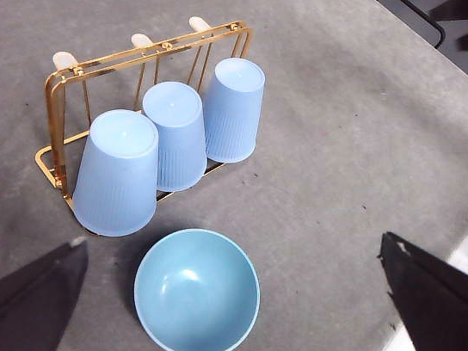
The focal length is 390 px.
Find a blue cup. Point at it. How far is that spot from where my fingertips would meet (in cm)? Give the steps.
Where the fingertips would meet: pixel (238, 246), depth ≈ 12.3 cm
Blue cup: pixel (114, 193), depth ≈ 35.1 cm
Forward = object depth − fingertip depth = 35.1 − 12.3 = 22.8 cm
Right of the fingertips ≈ -10.9 cm
Down from the fingertips ≈ 0.7 cm
Total distance = √(forward² + right² + down²) = √(22.8² + (-10.9)² + 0.7²) = 25.3 cm
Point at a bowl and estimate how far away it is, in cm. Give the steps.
Position in the image: (197, 285)
Edges: (134, 293), (259, 293)
Span in the image = 259 − 134 = 125 px
Actual span ≈ 12.3 cm
Distance from the camera = focal length × actual span / span in the image = 390 × 12.3 / 125 = 38.4 cm
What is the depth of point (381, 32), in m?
0.896
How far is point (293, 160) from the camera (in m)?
0.587
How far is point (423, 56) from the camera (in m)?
0.888
